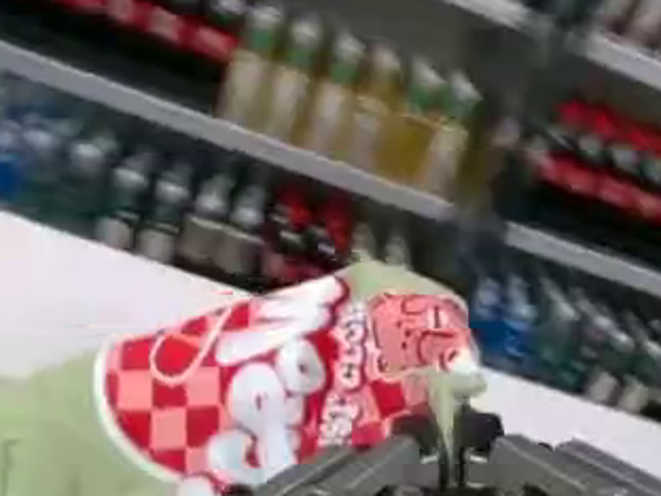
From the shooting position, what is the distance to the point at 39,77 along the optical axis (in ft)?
3.878

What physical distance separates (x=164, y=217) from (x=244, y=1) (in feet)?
1.310

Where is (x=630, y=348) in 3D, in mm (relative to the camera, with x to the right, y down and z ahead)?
(603, 203, 1349)

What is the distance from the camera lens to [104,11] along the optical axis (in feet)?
3.813

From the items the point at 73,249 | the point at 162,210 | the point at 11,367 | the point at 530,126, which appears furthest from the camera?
the point at 162,210

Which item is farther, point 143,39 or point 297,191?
point 297,191

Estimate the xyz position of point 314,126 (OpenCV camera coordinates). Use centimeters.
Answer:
(-2.5, -21.1, 122.5)

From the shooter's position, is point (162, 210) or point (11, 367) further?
point (162, 210)

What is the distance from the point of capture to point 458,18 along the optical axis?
56.22 inches

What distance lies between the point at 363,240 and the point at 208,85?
1.321ft

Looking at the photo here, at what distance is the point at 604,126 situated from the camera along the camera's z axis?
1.238 meters

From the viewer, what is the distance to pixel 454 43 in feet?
4.770

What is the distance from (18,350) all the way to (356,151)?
890 millimetres

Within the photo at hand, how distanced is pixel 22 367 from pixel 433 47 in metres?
1.228

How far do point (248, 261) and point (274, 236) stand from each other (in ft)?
0.219

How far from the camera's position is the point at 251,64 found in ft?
3.902

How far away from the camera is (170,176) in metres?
1.327

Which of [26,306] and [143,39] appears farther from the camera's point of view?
[143,39]

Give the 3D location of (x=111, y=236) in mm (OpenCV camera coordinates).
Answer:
(-385, -20, 1288)

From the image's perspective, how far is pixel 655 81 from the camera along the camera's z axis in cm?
119.6

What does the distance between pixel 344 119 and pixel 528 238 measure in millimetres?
394

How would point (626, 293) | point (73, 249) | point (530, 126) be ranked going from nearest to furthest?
point (73, 249) → point (530, 126) → point (626, 293)

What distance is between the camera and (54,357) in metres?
0.411
